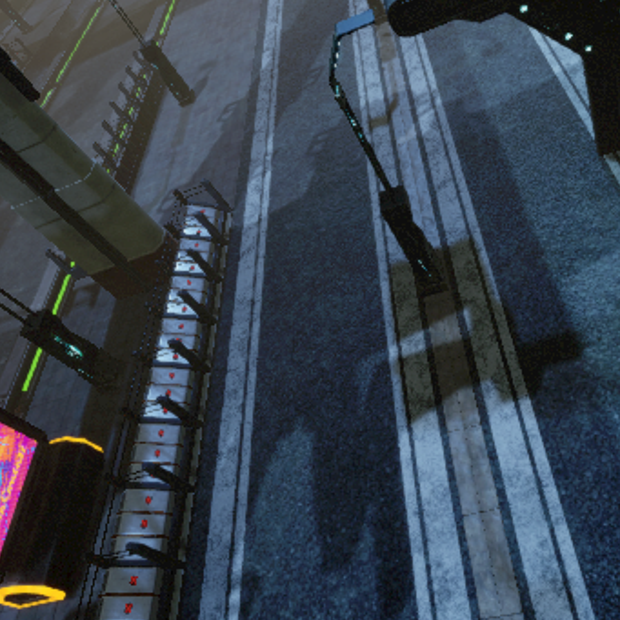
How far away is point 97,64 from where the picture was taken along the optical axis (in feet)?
100.0

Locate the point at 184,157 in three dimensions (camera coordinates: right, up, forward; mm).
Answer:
(-3992, 4961, 18451)

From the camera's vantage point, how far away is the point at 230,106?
1911 cm

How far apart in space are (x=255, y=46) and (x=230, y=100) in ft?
10.9

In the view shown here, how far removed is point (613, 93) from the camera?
9.84 meters

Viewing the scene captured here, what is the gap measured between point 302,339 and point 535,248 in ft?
16.2

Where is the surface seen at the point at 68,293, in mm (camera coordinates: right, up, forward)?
(-7302, 662, 18623)

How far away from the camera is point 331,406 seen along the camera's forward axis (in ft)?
36.0

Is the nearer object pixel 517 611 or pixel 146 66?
pixel 517 611

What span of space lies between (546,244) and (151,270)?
361 inches

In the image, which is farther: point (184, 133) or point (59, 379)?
point (184, 133)

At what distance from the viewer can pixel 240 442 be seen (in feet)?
37.7

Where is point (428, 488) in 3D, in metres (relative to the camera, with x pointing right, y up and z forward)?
(1.85, -2.64, 9.41)

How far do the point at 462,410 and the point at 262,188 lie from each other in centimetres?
857

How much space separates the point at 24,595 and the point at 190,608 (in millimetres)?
3100

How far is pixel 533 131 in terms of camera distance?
12260 mm

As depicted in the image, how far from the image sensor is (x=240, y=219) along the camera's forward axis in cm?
1531

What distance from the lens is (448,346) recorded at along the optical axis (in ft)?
34.3

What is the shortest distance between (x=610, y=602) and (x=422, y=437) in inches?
129

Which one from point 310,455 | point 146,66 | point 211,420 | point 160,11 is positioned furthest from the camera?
point 160,11

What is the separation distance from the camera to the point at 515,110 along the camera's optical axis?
1289 centimetres

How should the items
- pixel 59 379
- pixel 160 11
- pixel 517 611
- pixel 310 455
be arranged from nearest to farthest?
pixel 517 611 → pixel 310 455 → pixel 59 379 → pixel 160 11

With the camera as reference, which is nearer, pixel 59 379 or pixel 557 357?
pixel 557 357
